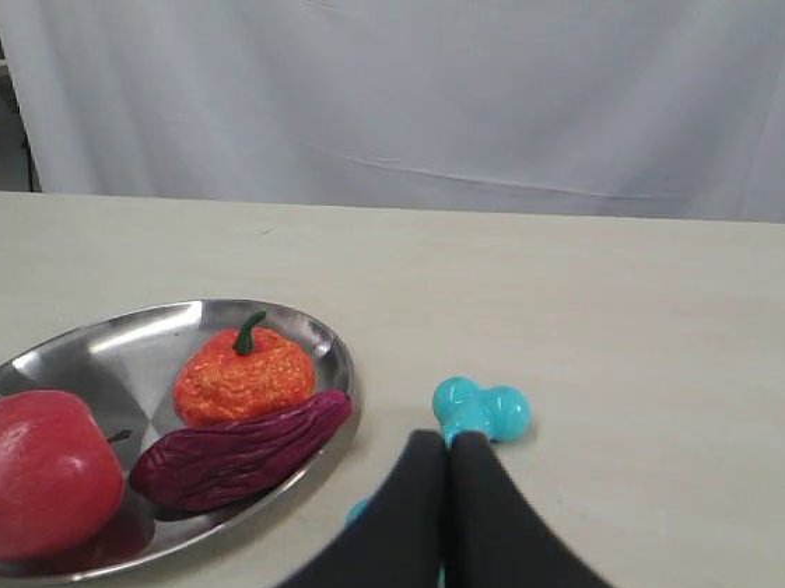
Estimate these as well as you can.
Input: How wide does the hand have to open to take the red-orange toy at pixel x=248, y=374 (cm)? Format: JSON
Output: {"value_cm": 7.8}
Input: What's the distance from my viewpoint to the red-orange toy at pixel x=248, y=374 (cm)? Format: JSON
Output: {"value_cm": 39.4}
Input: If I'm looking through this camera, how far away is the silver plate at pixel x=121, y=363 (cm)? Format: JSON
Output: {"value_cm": 50.1}
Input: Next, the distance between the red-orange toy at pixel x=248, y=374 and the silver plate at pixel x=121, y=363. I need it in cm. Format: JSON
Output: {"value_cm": 16.0}
